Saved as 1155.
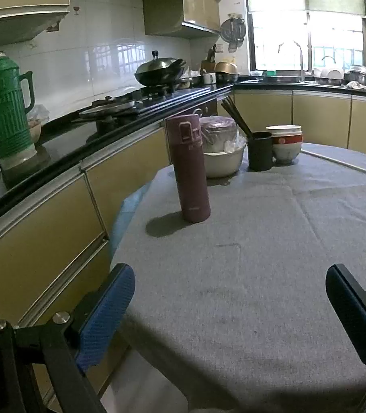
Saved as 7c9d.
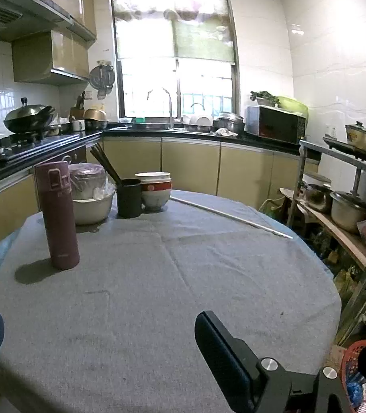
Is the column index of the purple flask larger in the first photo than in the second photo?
Yes
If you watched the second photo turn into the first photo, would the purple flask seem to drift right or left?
Right
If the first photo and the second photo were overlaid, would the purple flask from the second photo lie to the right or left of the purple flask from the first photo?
Left
